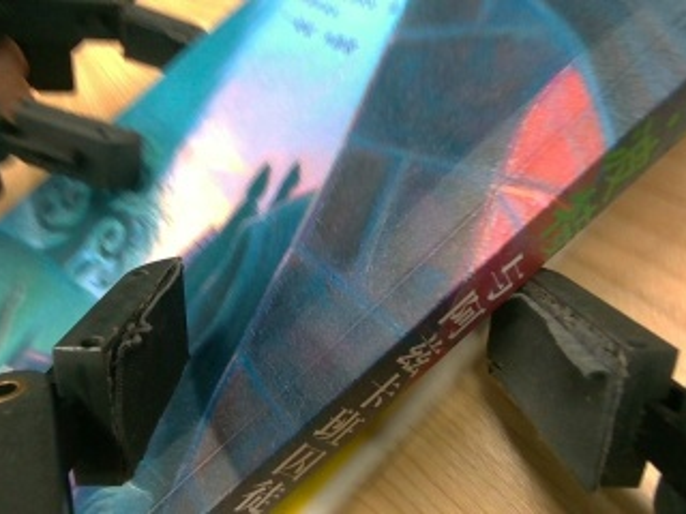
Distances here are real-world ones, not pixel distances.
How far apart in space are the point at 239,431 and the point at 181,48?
174mm

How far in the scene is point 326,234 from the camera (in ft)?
0.315

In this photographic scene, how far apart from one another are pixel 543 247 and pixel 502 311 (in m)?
0.015

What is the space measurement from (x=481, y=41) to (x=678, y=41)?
0.113 ft

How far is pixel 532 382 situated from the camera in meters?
0.084

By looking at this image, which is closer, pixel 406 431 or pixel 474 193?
pixel 474 193

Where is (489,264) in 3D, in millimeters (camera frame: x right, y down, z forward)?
(24, 1, 79)

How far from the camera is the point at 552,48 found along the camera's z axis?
0.305 ft

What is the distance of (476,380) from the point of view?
0.120 metres

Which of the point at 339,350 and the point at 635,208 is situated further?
the point at 635,208

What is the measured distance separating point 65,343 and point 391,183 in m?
0.064

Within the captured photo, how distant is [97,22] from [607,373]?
219mm

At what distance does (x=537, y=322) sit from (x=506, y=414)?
1.70 inches

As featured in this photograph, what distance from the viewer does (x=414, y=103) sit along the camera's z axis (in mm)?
102

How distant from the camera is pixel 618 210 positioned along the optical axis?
0.128 m

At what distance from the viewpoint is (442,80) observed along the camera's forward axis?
0.333ft

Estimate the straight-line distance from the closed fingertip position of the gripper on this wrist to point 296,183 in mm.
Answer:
29

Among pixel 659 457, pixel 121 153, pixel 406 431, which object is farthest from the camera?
pixel 121 153

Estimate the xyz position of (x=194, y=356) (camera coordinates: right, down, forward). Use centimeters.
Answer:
(-3.2, 2.2, 9.8)

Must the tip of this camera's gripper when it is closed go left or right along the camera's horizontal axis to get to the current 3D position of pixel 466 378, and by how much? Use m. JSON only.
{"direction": "right", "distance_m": 0.033}

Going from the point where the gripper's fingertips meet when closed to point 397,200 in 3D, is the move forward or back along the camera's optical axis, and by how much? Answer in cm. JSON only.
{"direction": "back", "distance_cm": 2.1}

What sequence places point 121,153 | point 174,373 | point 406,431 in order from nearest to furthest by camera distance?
point 174,373, point 406,431, point 121,153

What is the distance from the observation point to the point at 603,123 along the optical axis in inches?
3.77

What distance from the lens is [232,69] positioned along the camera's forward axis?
162 mm

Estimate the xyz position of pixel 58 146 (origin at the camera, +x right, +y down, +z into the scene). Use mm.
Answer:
(-92, -36, 142)

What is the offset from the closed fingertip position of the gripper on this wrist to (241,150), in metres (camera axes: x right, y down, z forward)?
(-0.030, -0.042, 0.031)

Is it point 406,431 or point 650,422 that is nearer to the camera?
point 650,422
